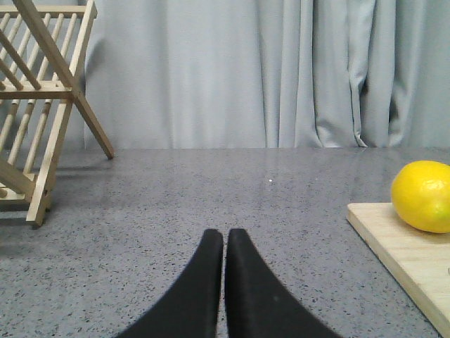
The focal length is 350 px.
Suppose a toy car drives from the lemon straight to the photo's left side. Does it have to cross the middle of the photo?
yes
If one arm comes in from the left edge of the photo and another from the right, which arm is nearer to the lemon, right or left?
right
